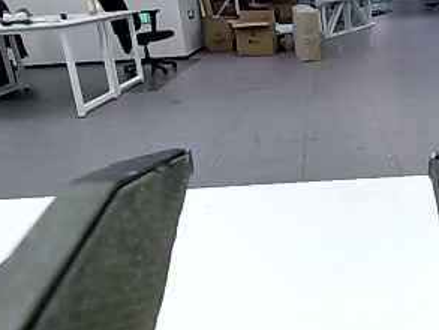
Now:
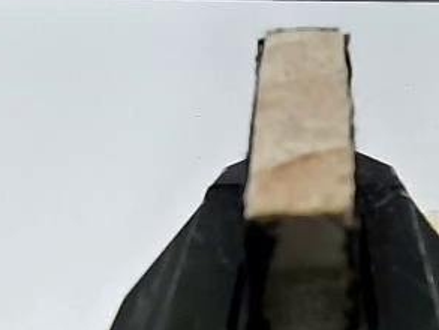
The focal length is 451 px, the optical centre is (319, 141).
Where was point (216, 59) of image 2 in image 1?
hidden
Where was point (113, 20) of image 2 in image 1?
hidden
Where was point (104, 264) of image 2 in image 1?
out of view
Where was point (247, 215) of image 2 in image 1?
on the gripper
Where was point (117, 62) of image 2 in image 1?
hidden
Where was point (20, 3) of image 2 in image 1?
out of view
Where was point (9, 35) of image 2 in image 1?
out of view
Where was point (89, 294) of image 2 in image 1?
out of view
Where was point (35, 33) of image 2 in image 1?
out of view
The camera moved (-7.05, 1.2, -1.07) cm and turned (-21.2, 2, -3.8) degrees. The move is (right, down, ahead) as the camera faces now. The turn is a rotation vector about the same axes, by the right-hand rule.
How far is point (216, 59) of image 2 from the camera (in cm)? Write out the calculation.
In image 1: hidden, so can't triangulate
Depth by eye ≈ 37.4 cm
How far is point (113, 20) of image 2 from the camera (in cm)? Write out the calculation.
In image 1: hidden, so can't triangulate
Depth by eye ≈ 41.9 cm
